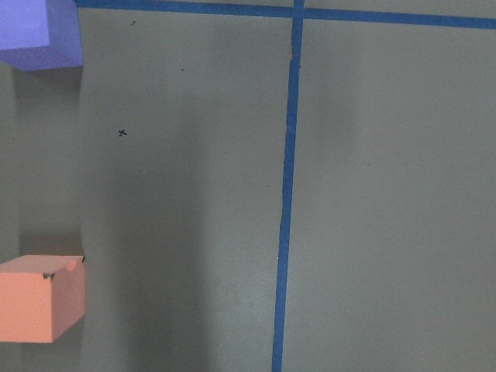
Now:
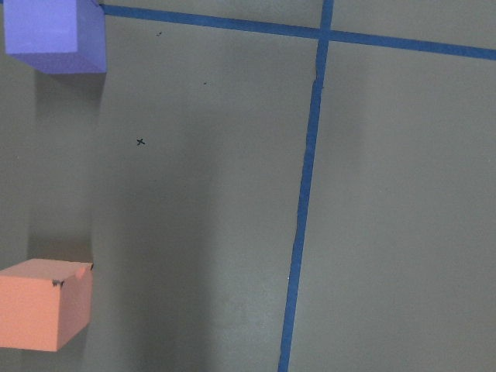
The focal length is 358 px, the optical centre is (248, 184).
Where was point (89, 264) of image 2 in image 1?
[80, 257]
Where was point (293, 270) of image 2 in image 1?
[282, 250]
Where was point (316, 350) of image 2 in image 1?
[309, 327]
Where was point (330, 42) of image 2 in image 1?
[304, 20]
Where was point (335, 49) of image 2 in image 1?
[309, 27]
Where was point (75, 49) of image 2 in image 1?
[47, 43]
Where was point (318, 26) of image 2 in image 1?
[292, 5]
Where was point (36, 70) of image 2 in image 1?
[13, 68]
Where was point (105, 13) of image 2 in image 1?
[77, 6]
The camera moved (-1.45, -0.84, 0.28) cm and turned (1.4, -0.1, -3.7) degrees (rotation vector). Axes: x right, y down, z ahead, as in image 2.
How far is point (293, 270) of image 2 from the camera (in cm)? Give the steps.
Same point in image 1: (282, 250)
Lens distortion: small
Corrected for the turn = (282, 250) rotated by (-1.4, 0.1, 3.7) degrees = (278, 261)
Shift in x = 278 − 293 = -15 px
Pixels from centre = 278 − 248 = 30 px
Depth = (focal length × move right − pixels from centre × move ahead) ÷ shift = (358 × (-1.45) − 30 × 0.28) ÷ (-15) = (-519.1 − 8.4) ÷ (-15) = -527.5 ÷ (-15) = 35.2 cm
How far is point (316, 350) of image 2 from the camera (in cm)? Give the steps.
Same point in image 1: (309, 327)
Lens distortion: small
Corrected for the turn = (309, 327) rotated by (-1.4, 0.1, 3.7) degrees = (301, 341)
Shift in x = 301 − 316 = -15 px
Pixels from centre = 301 − 248 = 53 px
Depth = (focal length × move right − pixels from centre × move ahead) ÷ shift = (358 × (-1.45) − 53 × 0.28) ÷ (-15) = (-519.1 − 14.84) ÷ (-15) = -533.94 ÷ (-15) = 35.6 cm
